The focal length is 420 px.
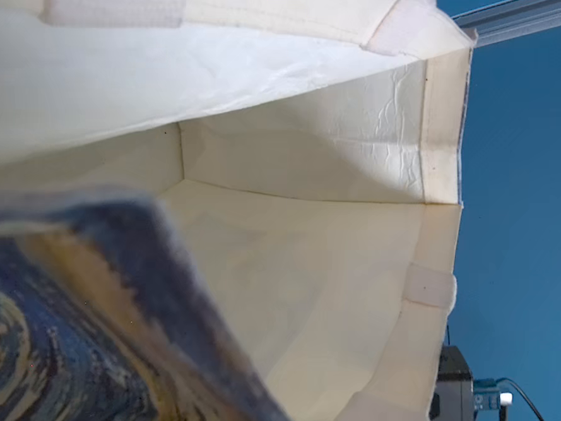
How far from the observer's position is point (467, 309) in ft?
2.446

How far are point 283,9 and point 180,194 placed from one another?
0.270 metres

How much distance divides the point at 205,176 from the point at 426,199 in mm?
191

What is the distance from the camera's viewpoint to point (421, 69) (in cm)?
24.9

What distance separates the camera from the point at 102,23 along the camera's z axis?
0.293 feet

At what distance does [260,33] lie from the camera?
120 mm

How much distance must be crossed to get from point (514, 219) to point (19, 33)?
0.762m

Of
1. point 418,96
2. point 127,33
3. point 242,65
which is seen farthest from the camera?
point 418,96

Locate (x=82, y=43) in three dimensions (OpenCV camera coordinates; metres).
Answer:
(-0.041, -0.033, 0.092)

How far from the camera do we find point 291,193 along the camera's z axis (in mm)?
341

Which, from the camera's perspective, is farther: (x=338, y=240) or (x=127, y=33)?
(x=338, y=240)

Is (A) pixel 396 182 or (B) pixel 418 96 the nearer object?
(B) pixel 418 96

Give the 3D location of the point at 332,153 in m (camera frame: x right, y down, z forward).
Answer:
(0.038, -0.039, 0.307)

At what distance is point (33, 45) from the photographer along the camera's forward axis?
0.086 m

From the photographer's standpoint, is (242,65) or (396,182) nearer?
(242,65)

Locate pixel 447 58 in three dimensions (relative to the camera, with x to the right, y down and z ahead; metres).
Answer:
(0.094, -0.080, 0.236)

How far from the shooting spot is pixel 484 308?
72.8cm

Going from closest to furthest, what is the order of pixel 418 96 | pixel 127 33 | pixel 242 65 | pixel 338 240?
pixel 127 33
pixel 242 65
pixel 418 96
pixel 338 240

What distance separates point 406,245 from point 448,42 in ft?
0.379

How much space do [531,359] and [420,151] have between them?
1.949 feet

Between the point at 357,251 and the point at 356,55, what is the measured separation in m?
0.141

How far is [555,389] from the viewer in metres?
0.670

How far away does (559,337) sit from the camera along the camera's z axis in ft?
2.183
